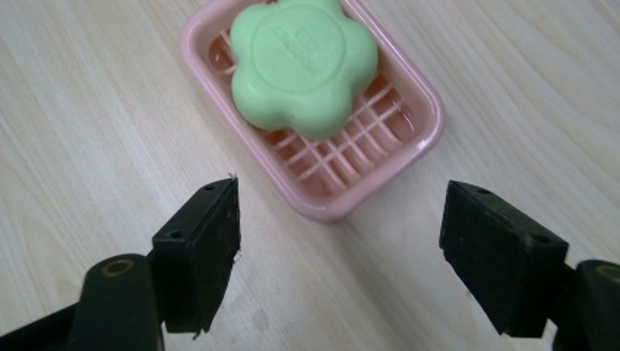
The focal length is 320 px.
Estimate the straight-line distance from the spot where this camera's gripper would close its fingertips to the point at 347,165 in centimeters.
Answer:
4.8

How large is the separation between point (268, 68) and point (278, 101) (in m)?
0.014

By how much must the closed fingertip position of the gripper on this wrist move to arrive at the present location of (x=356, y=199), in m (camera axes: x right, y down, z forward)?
(0.012, 0.004, 0.029)

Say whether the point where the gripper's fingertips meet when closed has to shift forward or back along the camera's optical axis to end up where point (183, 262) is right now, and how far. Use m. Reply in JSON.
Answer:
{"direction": "back", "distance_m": 0.047}

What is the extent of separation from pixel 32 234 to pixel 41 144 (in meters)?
0.052

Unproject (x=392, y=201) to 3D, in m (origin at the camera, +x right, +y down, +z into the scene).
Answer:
(0.045, 0.014, 0.172)

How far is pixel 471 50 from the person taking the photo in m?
0.178

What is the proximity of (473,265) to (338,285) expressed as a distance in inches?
3.81

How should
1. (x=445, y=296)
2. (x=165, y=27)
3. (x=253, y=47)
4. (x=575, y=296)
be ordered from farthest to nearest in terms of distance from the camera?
1. (x=165, y=27)
2. (x=445, y=296)
3. (x=253, y=47)
4. (x=575, y=296)

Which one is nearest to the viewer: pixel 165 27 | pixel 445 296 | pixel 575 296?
pixel 575 296

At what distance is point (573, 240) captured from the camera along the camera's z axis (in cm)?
16.6

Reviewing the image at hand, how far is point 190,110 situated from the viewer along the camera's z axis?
0.598 ft

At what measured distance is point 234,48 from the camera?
0.137m

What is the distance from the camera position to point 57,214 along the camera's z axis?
0.587ft

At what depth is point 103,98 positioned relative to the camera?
18.6 cm

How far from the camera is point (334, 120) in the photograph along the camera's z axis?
13.1cm

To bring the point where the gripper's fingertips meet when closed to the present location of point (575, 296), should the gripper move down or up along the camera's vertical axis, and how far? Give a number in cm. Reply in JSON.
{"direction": "down", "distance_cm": 1.7}

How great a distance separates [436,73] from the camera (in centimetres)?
17.8

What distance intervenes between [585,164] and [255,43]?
181mm

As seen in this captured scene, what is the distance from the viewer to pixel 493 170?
6.76 inches

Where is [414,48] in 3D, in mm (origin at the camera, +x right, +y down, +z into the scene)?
(60, -72, 180)

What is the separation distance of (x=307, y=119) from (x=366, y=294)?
9.9cm

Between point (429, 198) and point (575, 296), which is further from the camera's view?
point (429, 198)

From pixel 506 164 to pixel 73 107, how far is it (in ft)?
0.816

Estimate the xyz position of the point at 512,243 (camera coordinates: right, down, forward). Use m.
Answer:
(0.044, 0.015, 0.069)

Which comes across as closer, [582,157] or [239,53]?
[239,53]

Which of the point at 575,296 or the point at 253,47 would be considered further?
the point at 253,47
